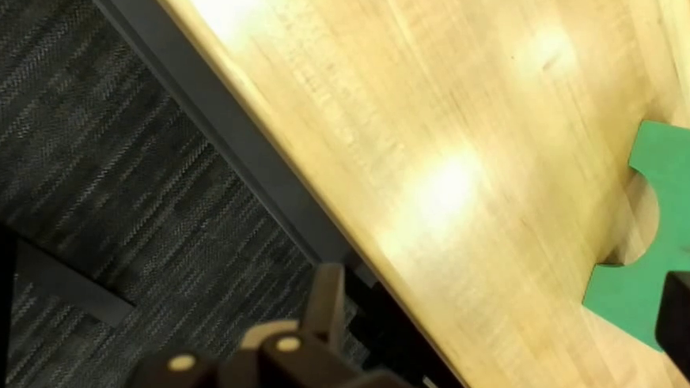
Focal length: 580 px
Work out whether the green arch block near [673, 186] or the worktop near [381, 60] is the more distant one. green arch block
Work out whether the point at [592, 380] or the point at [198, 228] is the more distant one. point at [198, 228]
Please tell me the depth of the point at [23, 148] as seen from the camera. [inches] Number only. 47.0
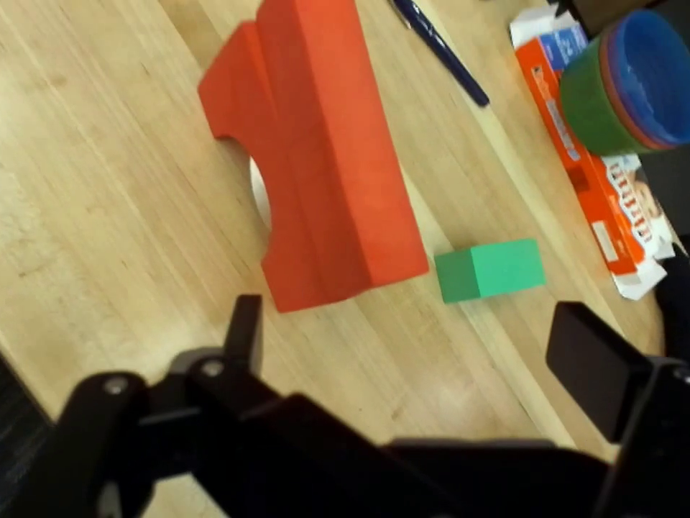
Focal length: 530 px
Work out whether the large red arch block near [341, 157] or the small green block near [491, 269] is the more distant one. small green block
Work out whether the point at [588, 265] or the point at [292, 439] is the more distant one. point at [588, 265]
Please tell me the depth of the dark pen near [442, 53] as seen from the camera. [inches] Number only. 17.8
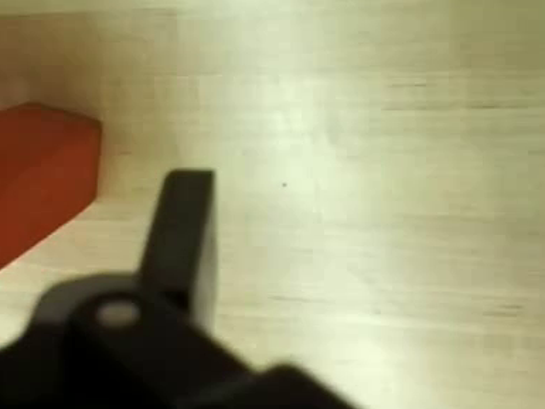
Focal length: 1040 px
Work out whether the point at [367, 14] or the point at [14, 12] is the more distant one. point at [14, 12]
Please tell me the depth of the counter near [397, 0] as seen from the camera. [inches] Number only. 13.8
